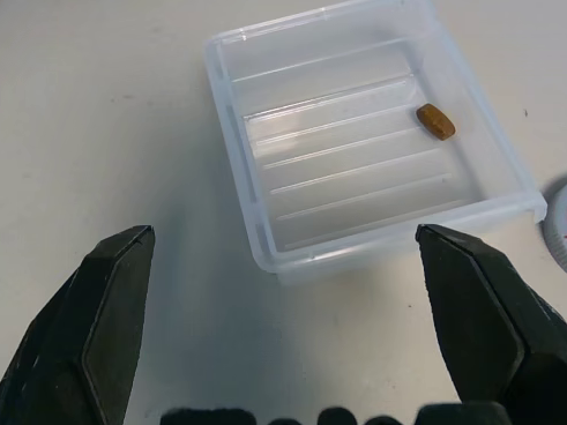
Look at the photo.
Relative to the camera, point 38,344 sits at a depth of 74 mm.
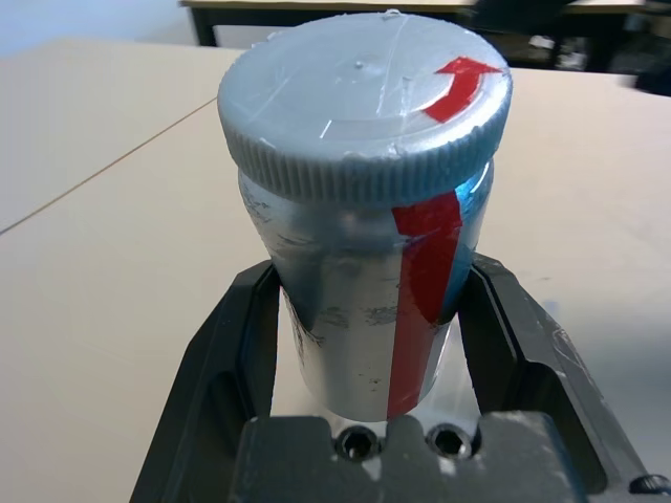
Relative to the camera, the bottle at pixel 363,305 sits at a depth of 90 mm.
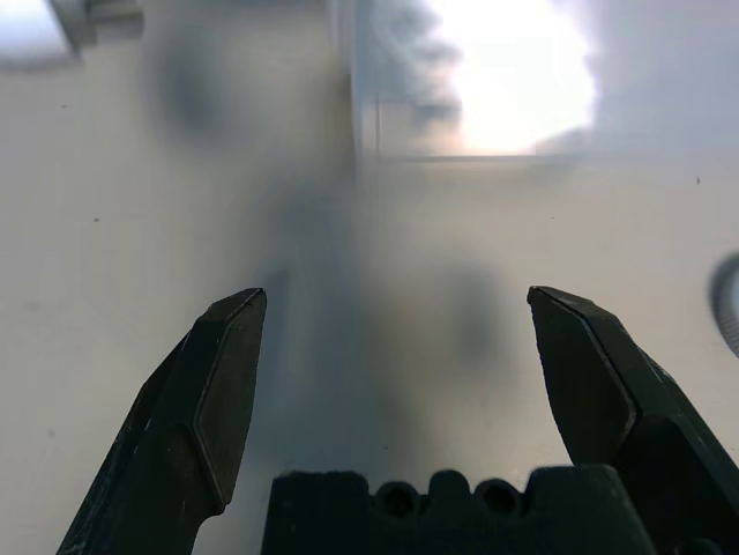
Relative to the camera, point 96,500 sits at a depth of 63 mm.
